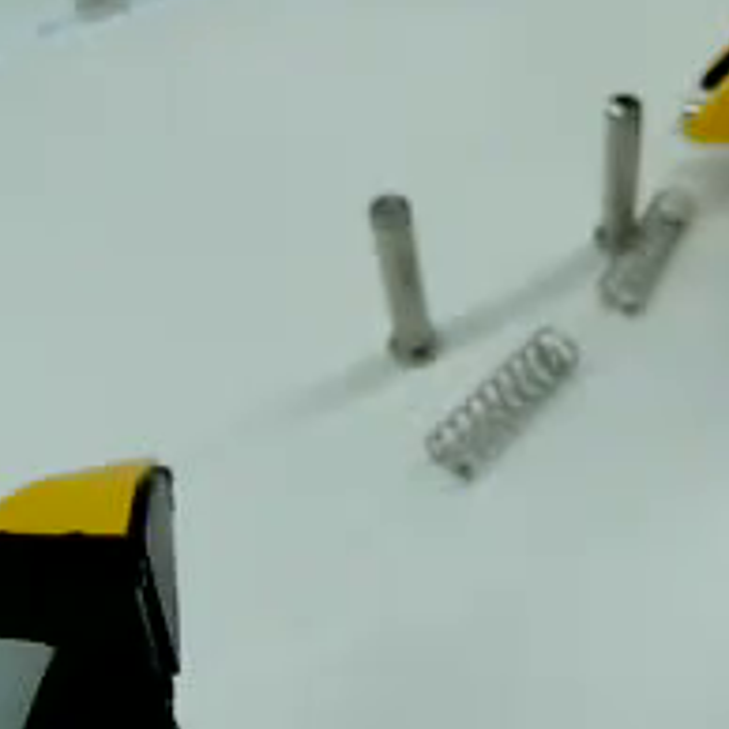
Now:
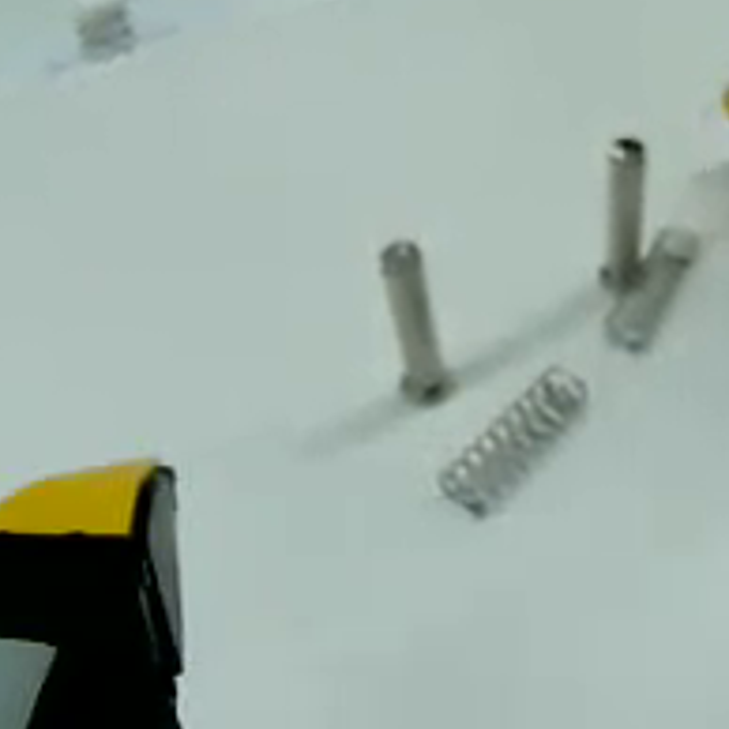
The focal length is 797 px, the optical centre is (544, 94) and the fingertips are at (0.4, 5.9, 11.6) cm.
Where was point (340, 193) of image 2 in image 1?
[330, 152]
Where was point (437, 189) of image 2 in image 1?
[428, 148]
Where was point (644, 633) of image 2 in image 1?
[635, 605]
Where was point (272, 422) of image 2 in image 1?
[260, 390]
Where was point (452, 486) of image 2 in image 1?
[439, 449]
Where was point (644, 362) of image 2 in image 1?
[638, 325]
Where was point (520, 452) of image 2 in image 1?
[509, 414]
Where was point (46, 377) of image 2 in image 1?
[34, 347]
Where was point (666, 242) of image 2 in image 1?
[662, 204]
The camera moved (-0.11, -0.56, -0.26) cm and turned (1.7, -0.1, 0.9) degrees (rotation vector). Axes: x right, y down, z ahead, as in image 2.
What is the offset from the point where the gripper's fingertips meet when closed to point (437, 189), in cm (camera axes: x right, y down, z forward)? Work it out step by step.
Match in image 1: (428, 148)
Lens distortion: too large to triangulate
Depth: about 33.5 cm
Right of the camera = (x - centre x) * depth / focal length = (437 - 544) * 33.5 / 797 = -4.5 cm
Down from the camera = (y - centre y) * depth / focal length = (189 - 94) * 33.5 / 797 = 4.0 cm
From the fingertips = (right, down, depth) - fingertips = (-4.5, 4.0, 33.5) - (0.4, 5.9, 11.6) = (-4.9, -1.9, 21.9) cm
If I closed now, would that point be between the fingertips? no
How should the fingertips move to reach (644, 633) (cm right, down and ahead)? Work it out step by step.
Match in image 1: (635, 605)
Lens distortion: too large to triangulate
Depth: about 16.8 cm
Right of the camera: about 2.5 cm
Down from the camera: about 13.7 cm
From the fingertips = (right, down, depth) - fingertips = (2.5, 13.7, 16.8) - (0.4, 5.9, 11.6) = (2.1, 7.8, 5.2) cm
If I closed now, would that point be between the fingertips? no
